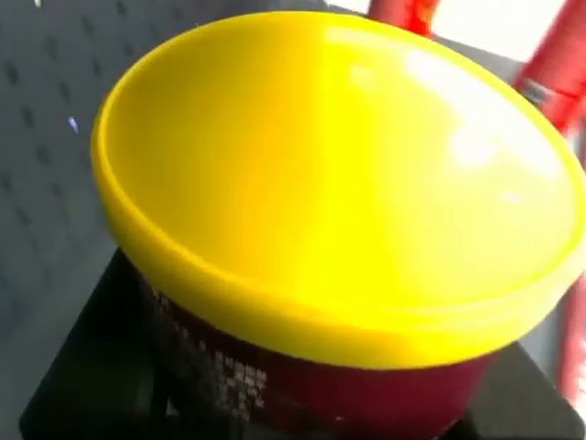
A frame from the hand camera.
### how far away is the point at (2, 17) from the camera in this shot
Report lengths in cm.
19.5 centimeters

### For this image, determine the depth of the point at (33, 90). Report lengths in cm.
22.4 centimeters

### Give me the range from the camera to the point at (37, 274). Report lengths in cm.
26.8 centimeters

